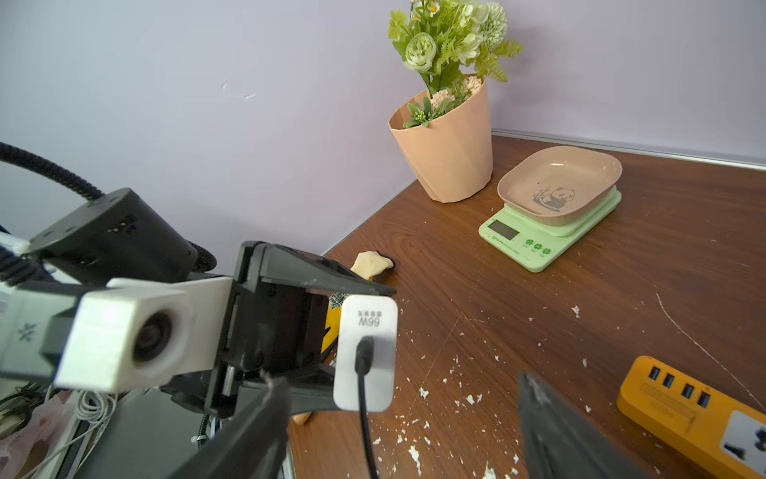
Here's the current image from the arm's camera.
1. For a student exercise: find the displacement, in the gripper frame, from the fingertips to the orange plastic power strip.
It needs 247 millimetres right, 128 millimetres down and 64 millimetres forward.
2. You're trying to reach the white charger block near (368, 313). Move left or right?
From what I can see, left.
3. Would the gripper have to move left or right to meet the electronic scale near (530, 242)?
It's right for the electronic scale.
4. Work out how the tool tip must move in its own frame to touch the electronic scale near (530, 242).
The TCP reaches the electronic scale near (530, 242) after a tool-frame translation of 201 millimetres right, 95 millimetres down and 305 millimetres forward.
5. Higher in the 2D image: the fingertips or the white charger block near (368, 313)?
In the 2D image, the white charger block near (368, 313) appears higher than the fingertips.
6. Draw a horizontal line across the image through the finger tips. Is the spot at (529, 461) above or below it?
The spot at (529, 461) appears below the finger tips in the image.
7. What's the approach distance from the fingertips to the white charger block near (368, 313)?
Still 46 millimetres.
